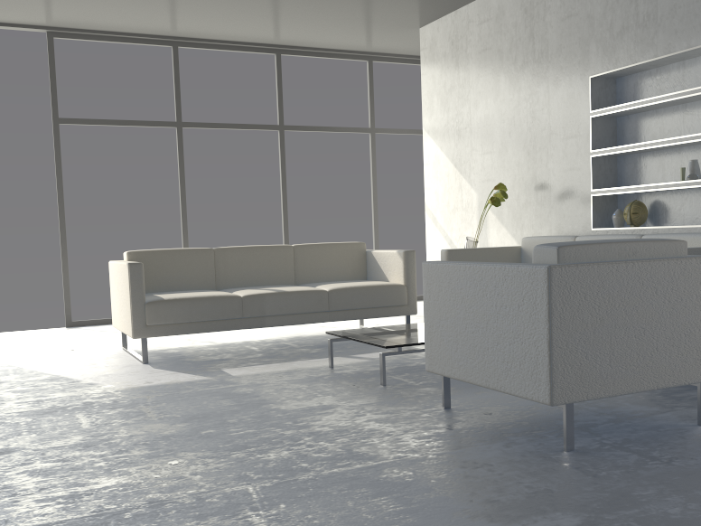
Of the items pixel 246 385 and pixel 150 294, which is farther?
pixel 150 294

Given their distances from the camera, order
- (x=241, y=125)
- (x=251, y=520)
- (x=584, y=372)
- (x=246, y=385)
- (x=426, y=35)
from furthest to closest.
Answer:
(x=241, y=125) → (x=426, y=35) → (x=246, y=385) → (x=584, y=372) → (x=251, y=520)

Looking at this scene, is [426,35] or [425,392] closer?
[425,392]

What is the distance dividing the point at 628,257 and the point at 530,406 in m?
0.82

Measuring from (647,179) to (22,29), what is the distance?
507 cm

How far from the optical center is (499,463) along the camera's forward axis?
7.86 feet

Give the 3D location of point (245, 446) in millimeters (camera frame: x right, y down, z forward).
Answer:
(-360, 626, 2738)

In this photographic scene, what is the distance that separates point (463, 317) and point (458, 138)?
3964mm

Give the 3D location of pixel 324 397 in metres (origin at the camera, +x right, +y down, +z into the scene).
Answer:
(-0.11, 0.59, 3.51)

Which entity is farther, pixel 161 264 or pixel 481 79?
pixel 481 79

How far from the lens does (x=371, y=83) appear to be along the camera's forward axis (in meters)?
8.07

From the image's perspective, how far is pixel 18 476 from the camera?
2.49 metres

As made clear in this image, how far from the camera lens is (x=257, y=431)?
2937 millimetres

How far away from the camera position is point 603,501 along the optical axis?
79.4 inches

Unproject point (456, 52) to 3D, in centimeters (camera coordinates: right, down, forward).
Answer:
(87, -171, 659)

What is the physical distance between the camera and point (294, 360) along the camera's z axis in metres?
4.62

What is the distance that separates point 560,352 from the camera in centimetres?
245

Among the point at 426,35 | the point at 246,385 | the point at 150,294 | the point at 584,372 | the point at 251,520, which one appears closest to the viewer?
the point at 251,520

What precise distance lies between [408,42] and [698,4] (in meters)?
3.64

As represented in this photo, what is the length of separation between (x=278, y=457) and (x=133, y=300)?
237 centimetres

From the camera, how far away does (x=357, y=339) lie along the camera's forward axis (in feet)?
13.0

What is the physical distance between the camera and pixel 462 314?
9.46 feet

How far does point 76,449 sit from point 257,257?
2886mm
